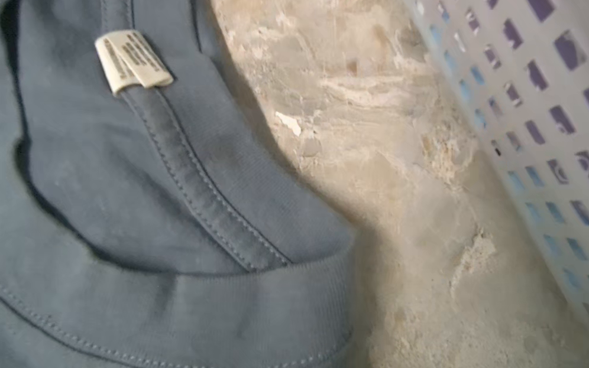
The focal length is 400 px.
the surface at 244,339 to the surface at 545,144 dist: 10 centimetres
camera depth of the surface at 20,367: 11 centimetres
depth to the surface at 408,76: 15 centimetres
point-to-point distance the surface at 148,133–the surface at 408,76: 9 centimetres
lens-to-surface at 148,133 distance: 12 centimetres
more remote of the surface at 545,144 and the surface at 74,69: the surface at 74,69
